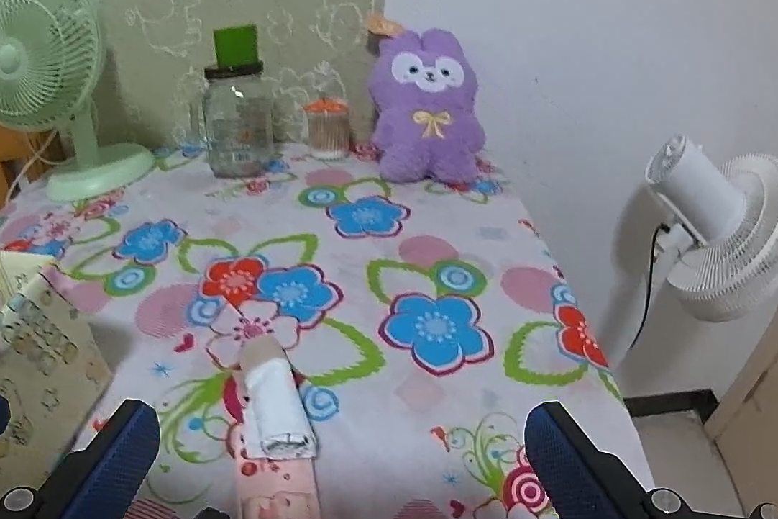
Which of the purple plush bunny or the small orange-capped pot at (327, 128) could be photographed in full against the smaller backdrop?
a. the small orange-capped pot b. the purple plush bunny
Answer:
a
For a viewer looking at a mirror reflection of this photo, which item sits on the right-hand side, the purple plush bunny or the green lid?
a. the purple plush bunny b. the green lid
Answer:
b
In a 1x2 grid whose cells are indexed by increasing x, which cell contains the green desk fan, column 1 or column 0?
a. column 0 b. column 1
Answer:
a
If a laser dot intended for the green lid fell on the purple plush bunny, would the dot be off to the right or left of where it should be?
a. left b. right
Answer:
b
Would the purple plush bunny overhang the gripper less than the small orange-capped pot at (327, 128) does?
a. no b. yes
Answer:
a
